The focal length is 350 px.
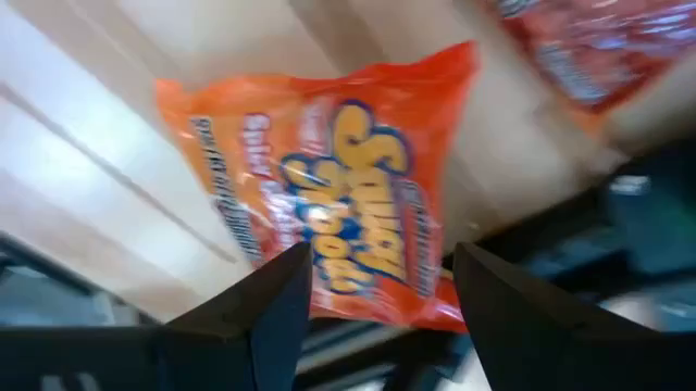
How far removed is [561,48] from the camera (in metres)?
0.111

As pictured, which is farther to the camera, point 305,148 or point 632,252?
point 632,252

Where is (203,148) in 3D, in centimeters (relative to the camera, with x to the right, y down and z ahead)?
(-5.8, -2.0, 13.9)

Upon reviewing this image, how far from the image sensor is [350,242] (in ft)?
0.462

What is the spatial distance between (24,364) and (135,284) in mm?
241

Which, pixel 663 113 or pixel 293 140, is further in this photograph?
pixel 663 113

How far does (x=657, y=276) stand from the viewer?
0.167 metres

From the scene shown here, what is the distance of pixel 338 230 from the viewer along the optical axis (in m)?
0.139

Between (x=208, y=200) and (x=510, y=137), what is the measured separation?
0.161 m

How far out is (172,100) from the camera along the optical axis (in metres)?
0.133

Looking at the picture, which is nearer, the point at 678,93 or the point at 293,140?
the point at 293,140

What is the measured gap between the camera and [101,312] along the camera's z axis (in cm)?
25.2

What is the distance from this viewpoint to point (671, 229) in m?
0.153

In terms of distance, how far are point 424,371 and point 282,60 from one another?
0.180 meters

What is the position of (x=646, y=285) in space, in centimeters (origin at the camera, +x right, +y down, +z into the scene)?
(14.5, 4.3, 17.0)

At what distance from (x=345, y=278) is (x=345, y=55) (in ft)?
0.310

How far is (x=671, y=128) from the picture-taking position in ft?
0.518

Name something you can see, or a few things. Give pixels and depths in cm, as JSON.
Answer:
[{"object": "red-orange packet", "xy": [326, 185], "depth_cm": 12.9}]
